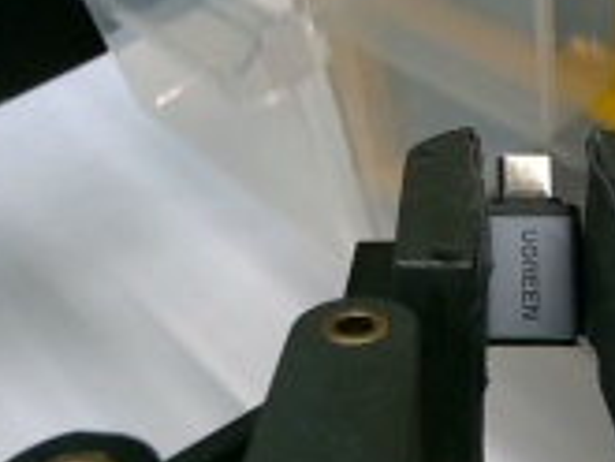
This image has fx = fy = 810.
Figure out whether the point at 419,188 or the point at 471,72 is nearer the camera.

the point at 419,188

Would the point at 80,393 be farther from the viewpoint than the grey adapter located at 531,270?

yes

What's the range from the camera to the point at 568,374 in cm? Roughly is fine.

30 centimetres

Quick one: how much further out is the point at 173,232 than the point at 210,389 in cm? Roughly is fine.

7 centimetres

What depth does the camera see the point at 370,292 at in cm? Roughly is fine.

9 centimetres

How long would a straight line from the point at 80,393 to the point at 210,389 be in cm? Roughly is fine.

5 centimetres

Now find how far the grey adapter located at 531,270 is from the point at 370,292. (in cm) Roughly is fine.

2 centimetres

